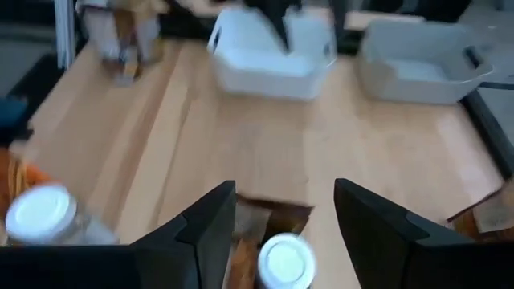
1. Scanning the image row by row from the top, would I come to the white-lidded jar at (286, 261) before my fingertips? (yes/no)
No.
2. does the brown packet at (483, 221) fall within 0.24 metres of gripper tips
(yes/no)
No.
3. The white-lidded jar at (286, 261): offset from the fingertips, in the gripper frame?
Right 0.011 metres / down 0.098 metres / forward 0.060 metres.
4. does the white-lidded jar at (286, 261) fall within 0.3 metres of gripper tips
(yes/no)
Yes.
